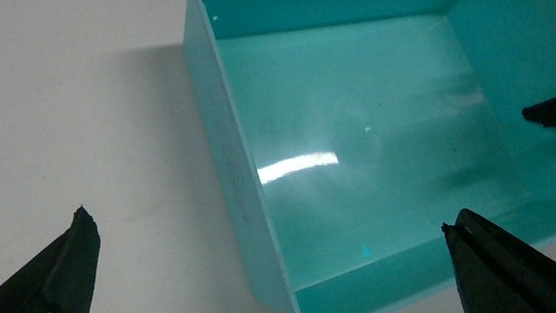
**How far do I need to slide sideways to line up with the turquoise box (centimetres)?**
right: 11.3

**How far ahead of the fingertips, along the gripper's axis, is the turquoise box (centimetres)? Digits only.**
30.1

